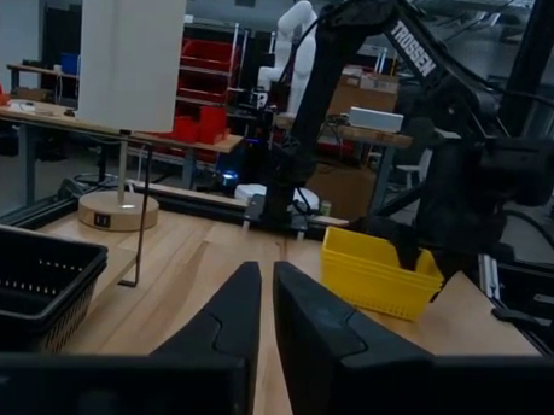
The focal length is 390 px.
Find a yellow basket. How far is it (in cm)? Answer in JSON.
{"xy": [390, 290], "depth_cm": 52.5}
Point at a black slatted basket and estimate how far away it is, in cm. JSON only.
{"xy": [38, 270], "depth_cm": 32.9}
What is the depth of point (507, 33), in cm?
427.3
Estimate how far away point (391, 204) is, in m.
0.75
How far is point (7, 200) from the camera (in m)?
3.00
